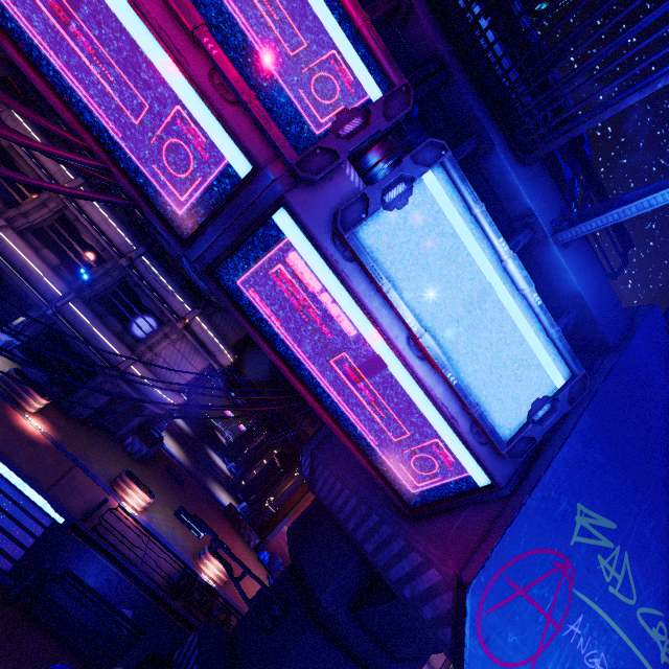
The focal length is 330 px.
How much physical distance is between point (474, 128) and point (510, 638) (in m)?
6.54

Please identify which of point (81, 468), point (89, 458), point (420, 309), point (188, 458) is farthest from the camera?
point (188, 458)

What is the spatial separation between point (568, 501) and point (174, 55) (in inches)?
277

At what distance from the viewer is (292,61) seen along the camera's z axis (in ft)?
10.9

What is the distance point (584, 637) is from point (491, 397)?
145 inches

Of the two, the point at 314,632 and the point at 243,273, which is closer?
the point at 243,273

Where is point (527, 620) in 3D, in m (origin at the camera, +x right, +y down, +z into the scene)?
(2.42, 3.59, 4.20)

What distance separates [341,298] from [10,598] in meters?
12.2

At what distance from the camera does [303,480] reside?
3278cm

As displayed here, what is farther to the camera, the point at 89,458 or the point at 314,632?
the point at 89,458

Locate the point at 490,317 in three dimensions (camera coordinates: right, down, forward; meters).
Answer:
(1.90, -0.21, 4.07)

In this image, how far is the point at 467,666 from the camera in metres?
3.84

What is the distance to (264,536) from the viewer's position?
2933cm

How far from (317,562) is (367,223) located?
22.9 feet

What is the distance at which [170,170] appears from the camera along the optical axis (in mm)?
3846

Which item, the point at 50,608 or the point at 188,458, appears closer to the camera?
the point at 50,608

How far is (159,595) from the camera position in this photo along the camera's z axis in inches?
550

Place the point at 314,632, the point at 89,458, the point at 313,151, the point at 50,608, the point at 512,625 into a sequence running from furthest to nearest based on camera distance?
the point at 89,458 > the point at 50,608 > the point at 314,632 > the point at 512,625 > the point at 313,151

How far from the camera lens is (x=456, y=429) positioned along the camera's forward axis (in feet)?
14.2

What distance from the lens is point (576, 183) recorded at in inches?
523

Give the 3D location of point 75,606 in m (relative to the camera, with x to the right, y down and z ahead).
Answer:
(-8.14, 8.57, 10.52)

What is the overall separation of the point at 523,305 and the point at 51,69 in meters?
6.06

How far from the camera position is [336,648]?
655 centimetres
